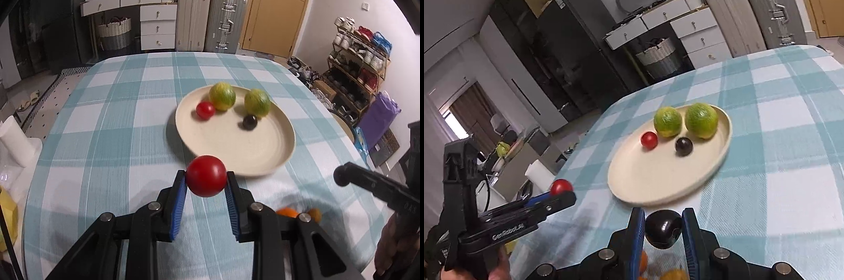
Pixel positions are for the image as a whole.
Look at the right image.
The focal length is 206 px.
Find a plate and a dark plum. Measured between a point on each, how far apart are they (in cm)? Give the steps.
Plate: pixel (652, 179), depth ≈ 31.7 cm
Dark plum: pixel (663, 229), depth ≈ 12.4 cm
Offset in the image plane ≈ 2.4 cm
Depth offset = 31.7 - 12.4 = 19.3 cm
Distance = sqrt(offset in the image plane^2 + depth offset^2) = sqrt(2.4^2 + 19.3^2) = 19.4 cm
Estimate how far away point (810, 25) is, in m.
1.317
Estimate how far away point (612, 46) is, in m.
1.792
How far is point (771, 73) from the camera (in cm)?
37.4
